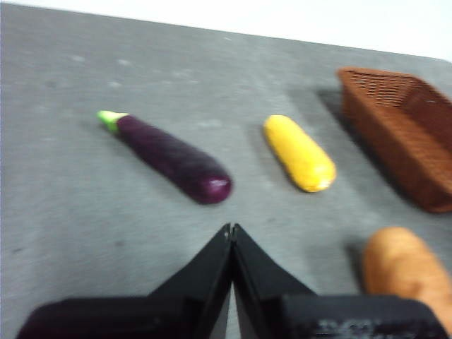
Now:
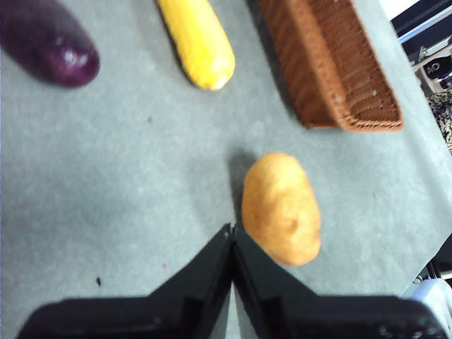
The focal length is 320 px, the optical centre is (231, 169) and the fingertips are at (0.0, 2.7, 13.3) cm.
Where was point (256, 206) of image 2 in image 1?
[374, 278]
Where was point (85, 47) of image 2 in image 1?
[223, 176]
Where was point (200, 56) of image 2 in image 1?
[302, 168]
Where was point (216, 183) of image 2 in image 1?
[336, 266]
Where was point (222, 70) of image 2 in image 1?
[322, 173]
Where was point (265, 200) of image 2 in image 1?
[380, 270]
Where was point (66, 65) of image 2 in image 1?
[212, 187]
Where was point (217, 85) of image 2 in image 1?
[320, 185]
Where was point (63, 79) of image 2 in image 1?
[211, 196]
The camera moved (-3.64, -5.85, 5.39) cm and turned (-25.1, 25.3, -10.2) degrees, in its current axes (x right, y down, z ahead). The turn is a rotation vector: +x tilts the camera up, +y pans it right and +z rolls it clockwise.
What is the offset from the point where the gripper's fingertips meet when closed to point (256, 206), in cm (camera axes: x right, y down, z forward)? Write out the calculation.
Match in image 1: (374, 278)
Lens distortion: small
With the camera's turn undone = (374, 278) rotated by (25.1, -25.3, 10.2) degrees = (213, 138)
Disparity in y = 138 - 206 = -68 px
Pixels from centre = 138 - 169 = -31 px
Depth = (focal length · move down - pixels from centre · move ahead) / disparity = (320 · (-5.85) - (-31) · 5.39) / (-68) = (-1872 - (-167.09)) / (-68) = -1704.91 / (-68) = 25.1 cm
Right of the camera = (x - centre x) · depth / focal length = (256 - 231) · 25.1 / 320 = 2.0 cm
Down from the camera = (y - centre y) · depth / focal length = (206 - 169) · 25.1 / 320 = 2.9 cm
Offset = (right, down, depth) - fingertips = (2.0, 2.9, 25.1) - (0.0, 2.7, 13.3) = (2.0, 0.2, 11.8) cm
Between the fingers? no
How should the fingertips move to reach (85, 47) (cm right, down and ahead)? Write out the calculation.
Match in image 1: (223, 176)
Lens distortion: small
With the camera's turn undone = (223, 176) rotated by (25.1, -25.3, 10.2) degrees = (72, 0)
Disparity in y = 0 - 47 = -47 px
Pixels from centre = 0 - 169 = -169 px
Depth = (focal length · move down - pixels from centre · move ahead) / disparity = (320 · (-5.85) - (-169) · 5.39) / (-47) = (-1872 - (-910.91)) / (-47) = -961.09 / (-47) = 20.4 cm
Right of the camera = (x - centre x) · depth / focal length = (85 - 231) · 20.4 / 320 = -9.3 cm
Down from the camera = (y - centre y) · depth / focal length = (47 - 169) · 20.4 / 320 = -7.8 cm
Offset = (right, down, depth) - fingertips = (-9.3, -7.8, 20.4) - (0.0, 2.7, 13.3) = (-9.3, -10.5, 7.1) cm
Between the fingers? no
